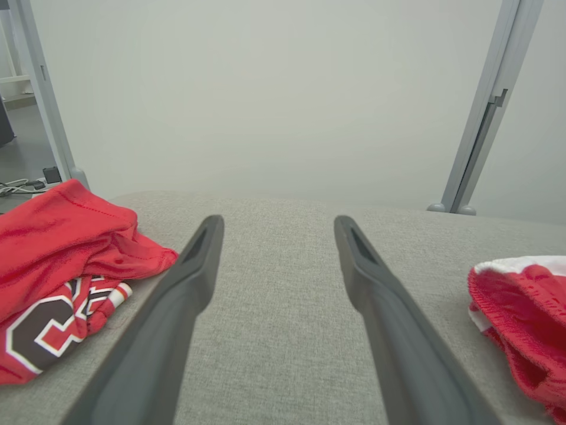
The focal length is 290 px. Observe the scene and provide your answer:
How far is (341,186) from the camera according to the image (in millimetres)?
692

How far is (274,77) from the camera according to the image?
596mm

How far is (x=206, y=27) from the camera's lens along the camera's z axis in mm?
570

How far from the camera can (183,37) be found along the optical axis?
23.08 inches

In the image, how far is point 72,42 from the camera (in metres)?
0.63

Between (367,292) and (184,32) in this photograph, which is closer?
(367,292)

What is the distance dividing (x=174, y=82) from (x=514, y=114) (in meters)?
0.72

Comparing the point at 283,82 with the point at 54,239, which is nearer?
the point at 54,239

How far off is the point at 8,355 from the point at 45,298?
38 mm

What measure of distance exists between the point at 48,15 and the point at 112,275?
726 mm

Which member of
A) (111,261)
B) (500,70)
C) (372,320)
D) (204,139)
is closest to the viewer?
(372,320)

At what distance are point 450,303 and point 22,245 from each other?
1.071ft

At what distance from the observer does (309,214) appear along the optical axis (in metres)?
0.38

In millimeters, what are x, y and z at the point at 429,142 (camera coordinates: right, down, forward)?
(315, -150, 607)

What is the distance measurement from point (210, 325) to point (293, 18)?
561 millimetres

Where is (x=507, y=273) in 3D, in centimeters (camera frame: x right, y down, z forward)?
(16.0, 4.3, 20.0)

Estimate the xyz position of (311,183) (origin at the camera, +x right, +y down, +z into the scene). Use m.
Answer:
(0.069, -0.071, 0.701)

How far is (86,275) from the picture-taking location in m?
0.22

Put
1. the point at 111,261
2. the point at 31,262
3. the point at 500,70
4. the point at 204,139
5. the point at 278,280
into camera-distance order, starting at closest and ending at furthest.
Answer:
the point at 31,262, the point at 111,261, the point at 278,280, the point at 500,70, the point at 204,139

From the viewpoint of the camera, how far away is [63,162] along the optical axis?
0.89 meters

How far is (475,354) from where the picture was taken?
19.8cm

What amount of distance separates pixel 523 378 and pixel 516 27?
60.6 centimetres

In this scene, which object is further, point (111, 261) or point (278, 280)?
point (278, 280)
